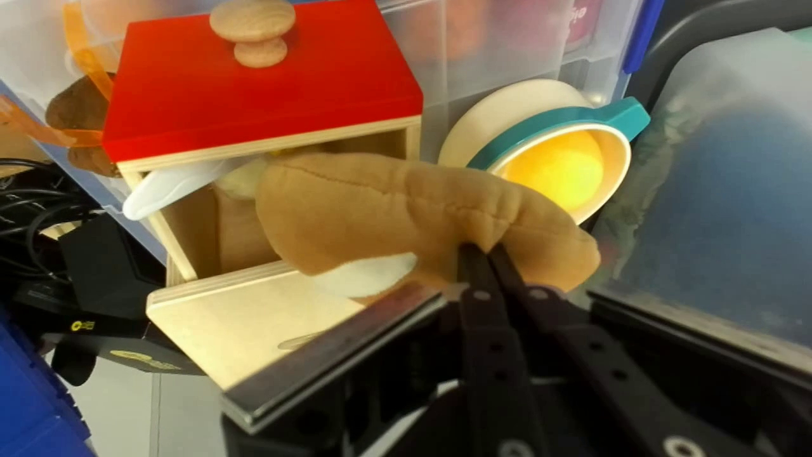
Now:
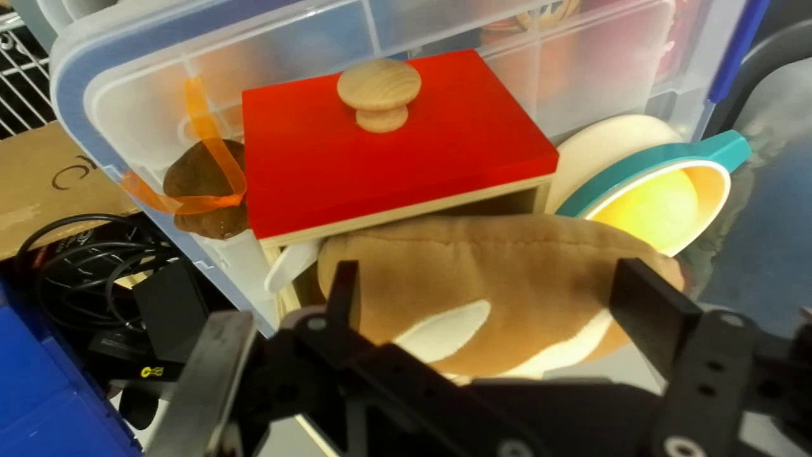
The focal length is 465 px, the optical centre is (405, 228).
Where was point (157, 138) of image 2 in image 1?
[43, 68]
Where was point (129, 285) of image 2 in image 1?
[56, 236]
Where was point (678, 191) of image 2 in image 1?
[583, 154]
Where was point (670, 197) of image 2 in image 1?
[577, 162]
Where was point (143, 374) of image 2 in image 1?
[73, 328]
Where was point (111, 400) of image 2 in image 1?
[45, 355]
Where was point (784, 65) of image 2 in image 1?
[702, 43]
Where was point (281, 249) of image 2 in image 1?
[144, 174]
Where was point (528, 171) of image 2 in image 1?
[397, 110]
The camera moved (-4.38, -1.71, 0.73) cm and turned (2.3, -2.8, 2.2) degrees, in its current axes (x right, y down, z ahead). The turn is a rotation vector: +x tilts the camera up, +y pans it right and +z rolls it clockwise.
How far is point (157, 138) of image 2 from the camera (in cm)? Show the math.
Match in image 1: (43, 68)
Lens distortion: small
Corrected for the turn = (43, 68) rotated by (-2.3, 2.8, -2.2) degrees = (77, 107)
Shift in x = 77 − 157 = -80 px
Pixels from centre = 77 − 405 = -328 px
Depth = (focal length × move right − pixels from centre × move ahead) ÷ shift = (465 × (-4.38) − (-328) × 0.73) ÷ (-80) = (-2036.7 − (-239.44)) ÷ (-80) = -1797.26 ÷ (-80) = 22.5 cm
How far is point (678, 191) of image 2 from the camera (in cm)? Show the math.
Match in image 1: (583, 154)
Lens distortion: small
Corrected for the turn = (583, 154) rotated by (-2.3, 2.8, -2.2) degrees = (606, 164)
Shift in x = 606 − 678 = -72 px
Pixels from centre = 606 − 405 = 201 px
Depth = (focal length × move right − pixels from centre × move ahead) ÷ shift = (465 × (-4.38) − 201 × 0.73) ÷ (-72) = (-2036.7 − 146.73) ÷ (-72) = -2183.43 ÷ (-72) = 30.3 cm
